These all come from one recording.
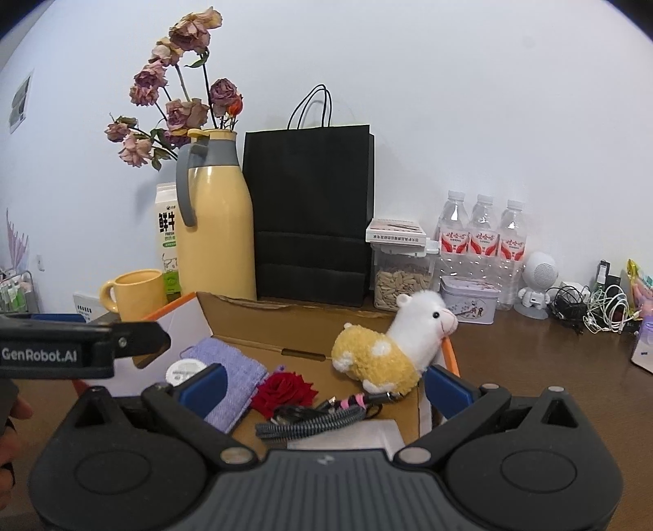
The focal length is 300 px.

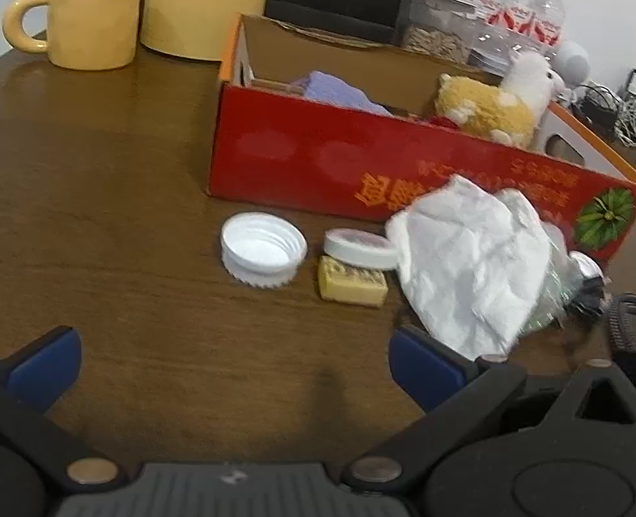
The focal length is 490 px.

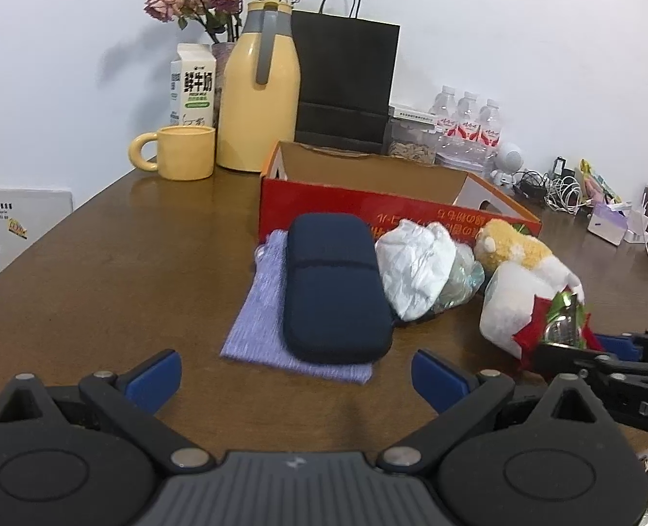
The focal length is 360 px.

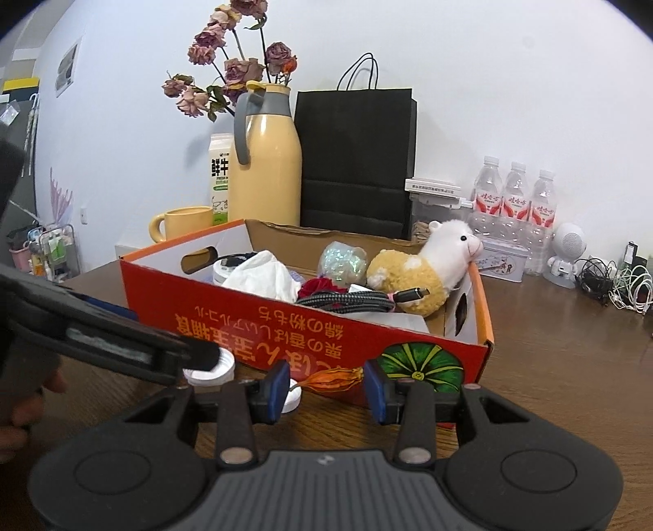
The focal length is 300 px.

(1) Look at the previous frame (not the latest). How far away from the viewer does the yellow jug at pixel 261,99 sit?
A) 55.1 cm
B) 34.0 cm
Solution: A
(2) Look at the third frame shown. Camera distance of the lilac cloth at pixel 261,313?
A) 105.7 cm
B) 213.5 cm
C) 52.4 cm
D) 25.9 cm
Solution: D
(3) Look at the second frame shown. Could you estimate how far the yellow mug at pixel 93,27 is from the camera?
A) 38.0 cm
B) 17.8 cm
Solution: A
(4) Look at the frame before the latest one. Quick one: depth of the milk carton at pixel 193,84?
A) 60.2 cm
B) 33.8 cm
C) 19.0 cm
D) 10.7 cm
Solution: A
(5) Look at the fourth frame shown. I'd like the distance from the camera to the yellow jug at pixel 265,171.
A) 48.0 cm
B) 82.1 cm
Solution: A
